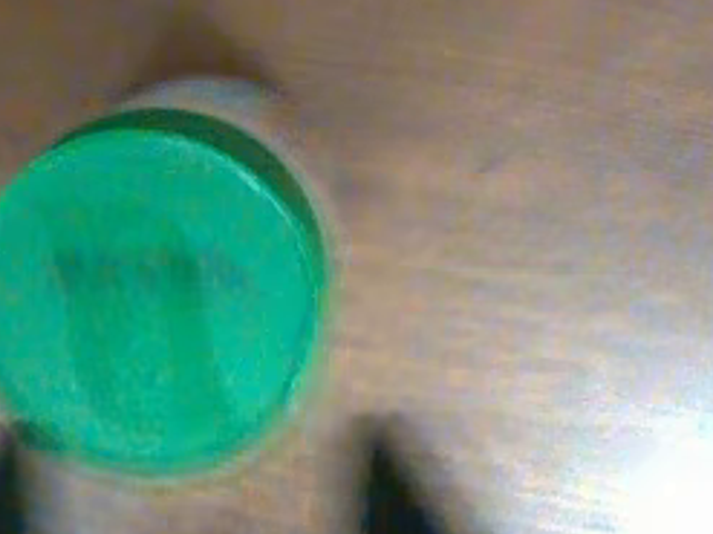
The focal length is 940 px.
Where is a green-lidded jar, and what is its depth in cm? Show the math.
Position in the image: (154, 267)
Edges: (78, 127), (241, 453)
Size in the image = √((241 - 78)² + (453 - 127)²) = 364 px
Real size ≈ 6.7 cm
Depth = focal length · real size / size in the image = 940 · 6.7 / 364 = 17.3 cm
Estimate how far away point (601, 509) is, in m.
0.26
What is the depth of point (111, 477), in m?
0.26
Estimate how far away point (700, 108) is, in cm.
24.1
